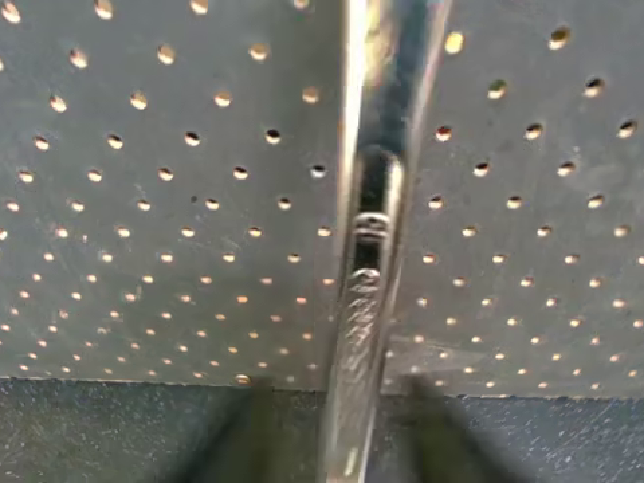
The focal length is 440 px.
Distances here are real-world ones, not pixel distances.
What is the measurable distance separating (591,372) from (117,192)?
0.225 m

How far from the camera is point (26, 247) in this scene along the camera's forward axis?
0.589 feet

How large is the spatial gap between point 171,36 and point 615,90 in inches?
4.78

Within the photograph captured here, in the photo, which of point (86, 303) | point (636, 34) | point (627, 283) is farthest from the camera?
point (86, 303)

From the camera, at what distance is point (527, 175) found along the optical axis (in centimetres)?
13.7

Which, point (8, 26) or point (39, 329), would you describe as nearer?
point (8, 26)

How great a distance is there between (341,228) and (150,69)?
79mm

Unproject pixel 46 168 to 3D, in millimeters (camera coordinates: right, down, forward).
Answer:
(-95, -25, 151)

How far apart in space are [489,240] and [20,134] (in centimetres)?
16.3

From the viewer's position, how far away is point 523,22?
0.353 feet

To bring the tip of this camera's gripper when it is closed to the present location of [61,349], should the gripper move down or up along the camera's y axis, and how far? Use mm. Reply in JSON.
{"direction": "down", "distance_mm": 22}

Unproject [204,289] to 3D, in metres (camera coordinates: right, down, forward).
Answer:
(-0.051, 0.021, 0.188)

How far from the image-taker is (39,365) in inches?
9.74

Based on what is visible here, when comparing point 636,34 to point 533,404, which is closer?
point 636,34

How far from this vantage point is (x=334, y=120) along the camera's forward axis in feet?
0.426

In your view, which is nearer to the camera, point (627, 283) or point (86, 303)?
point (627, 283)

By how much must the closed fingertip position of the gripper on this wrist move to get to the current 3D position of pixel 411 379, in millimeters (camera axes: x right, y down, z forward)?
(45, 35, 127)

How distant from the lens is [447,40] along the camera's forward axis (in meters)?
0.113

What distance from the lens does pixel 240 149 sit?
0.139 meters

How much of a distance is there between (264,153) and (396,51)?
0.166 feet

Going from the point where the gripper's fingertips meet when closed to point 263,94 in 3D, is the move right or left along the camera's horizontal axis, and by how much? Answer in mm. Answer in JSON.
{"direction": "left", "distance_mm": 18}

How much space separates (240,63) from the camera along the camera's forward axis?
0.120m

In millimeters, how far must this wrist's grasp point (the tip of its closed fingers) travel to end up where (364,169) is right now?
73

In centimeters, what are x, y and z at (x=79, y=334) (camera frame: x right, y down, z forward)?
(-12.3, 4.8, 22.2)

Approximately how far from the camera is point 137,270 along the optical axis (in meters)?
0.184

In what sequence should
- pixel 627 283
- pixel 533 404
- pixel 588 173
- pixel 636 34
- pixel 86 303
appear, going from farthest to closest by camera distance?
pixel 533 404 → pixel 86 303 → pixel 627 283 → pixel 588 173 → pixel 636 34

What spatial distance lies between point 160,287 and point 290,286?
5.8cm
